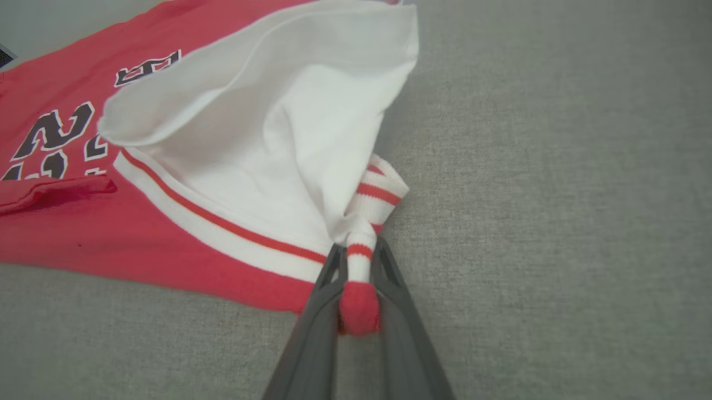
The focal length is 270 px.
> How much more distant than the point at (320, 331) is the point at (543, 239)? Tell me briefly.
The point at (543, 239) sits 30 millimetres further back.
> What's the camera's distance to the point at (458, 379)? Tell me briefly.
Around 86 millimetres.
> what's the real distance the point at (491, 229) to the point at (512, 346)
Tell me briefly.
It comes to 40 millimetres.
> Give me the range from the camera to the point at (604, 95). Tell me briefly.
The point at (604, 95) sits about 109 millimetres away.
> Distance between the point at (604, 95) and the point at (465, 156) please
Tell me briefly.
Looks like 64 millimetres.
